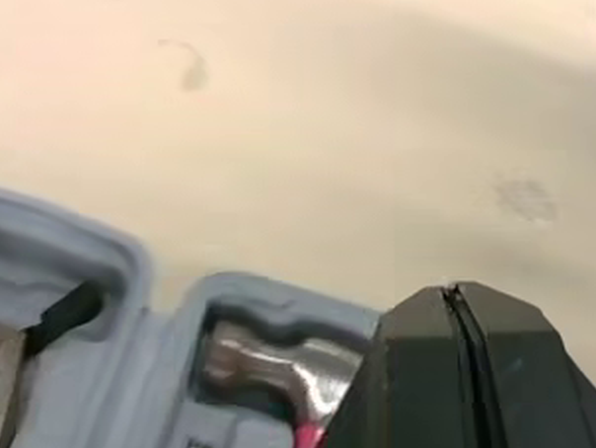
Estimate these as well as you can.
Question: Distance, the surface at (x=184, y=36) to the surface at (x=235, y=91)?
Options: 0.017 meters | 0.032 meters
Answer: 0.032 meters

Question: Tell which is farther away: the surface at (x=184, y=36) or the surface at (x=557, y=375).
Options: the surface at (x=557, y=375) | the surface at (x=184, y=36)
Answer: the surface at (x=184, y=36)

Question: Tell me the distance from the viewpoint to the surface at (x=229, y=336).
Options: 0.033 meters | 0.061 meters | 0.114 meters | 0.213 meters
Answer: 0.213 meters

